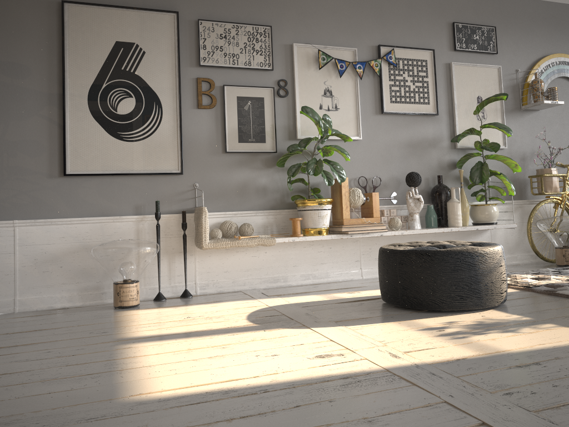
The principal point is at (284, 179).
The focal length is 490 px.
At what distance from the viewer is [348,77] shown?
4170mm

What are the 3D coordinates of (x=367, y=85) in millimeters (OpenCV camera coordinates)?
(714, -818, 4255)

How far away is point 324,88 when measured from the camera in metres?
4.09

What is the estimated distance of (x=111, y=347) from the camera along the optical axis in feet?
7.24

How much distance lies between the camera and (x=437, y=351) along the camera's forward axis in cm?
194

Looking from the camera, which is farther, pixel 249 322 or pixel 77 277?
pixel 77 277

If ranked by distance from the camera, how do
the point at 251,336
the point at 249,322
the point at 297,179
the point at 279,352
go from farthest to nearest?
the point at 297,179 > the point at 249,322 > the point at 251,336 > the point at 279,352

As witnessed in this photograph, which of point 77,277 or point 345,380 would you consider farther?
point 77,277

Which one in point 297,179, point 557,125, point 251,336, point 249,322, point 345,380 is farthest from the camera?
point 557,125

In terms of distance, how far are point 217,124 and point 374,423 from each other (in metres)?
2.80

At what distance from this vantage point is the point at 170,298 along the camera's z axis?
11.4ft

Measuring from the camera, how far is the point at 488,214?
423cm

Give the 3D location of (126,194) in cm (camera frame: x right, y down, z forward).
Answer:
(-113, 10, 352)

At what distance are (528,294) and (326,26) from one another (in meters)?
2.57

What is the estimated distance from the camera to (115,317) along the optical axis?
2.90 meters

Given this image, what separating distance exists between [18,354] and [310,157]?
2.51 metres

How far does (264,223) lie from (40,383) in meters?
2.24

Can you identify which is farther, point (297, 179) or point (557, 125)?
point (557, 125)

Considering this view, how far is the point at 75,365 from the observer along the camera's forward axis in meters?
1.96

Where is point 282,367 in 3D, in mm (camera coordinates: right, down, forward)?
(-7, 695, 1824)

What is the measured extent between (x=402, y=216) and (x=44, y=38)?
3.05 metres

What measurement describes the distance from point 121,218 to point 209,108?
1043 mm

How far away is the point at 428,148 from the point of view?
4.41m
